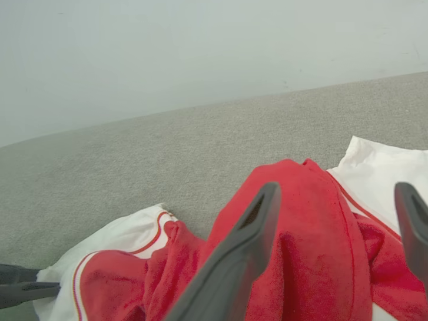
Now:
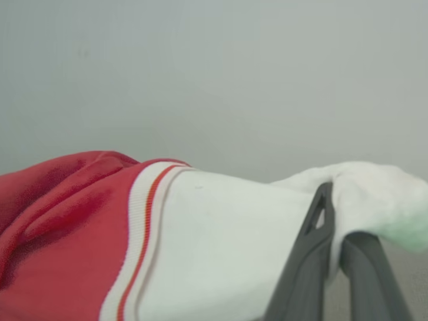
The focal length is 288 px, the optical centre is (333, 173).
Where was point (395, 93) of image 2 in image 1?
out of view
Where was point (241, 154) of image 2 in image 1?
[262, 14]
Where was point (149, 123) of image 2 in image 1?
[166, 3]
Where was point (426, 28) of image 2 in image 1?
out of view
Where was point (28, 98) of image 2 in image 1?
[48, 10]
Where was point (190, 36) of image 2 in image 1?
out of view
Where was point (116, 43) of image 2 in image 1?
out of view
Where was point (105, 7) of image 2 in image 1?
out of view
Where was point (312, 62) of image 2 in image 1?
out of view
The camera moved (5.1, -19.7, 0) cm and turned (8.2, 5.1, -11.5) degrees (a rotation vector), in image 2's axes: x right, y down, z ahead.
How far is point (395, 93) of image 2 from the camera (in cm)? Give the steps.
In image 1: out of view, so can't triangulate
Depth by eye ≈ 46.1 cm
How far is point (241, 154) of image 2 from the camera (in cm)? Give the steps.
In image 1: (262, 14)
Lens distortion: small
With the camera's turn undone = (262, 14) rotated by (-8.2, -5.1, 11.5) degrees = (268, 49)
Shift in y = 49 − 154 = -105 px
Pixels from centre = 49 − 173 = -124 px
Depth = (focal length × move down − pixels from centre × move ahead) / shift = (288 × (-19.7) − (-124) × 0) / (-105) = (-5673.6 − 0) / (-105) = -5673.6 / (-105) = 54.0 cm
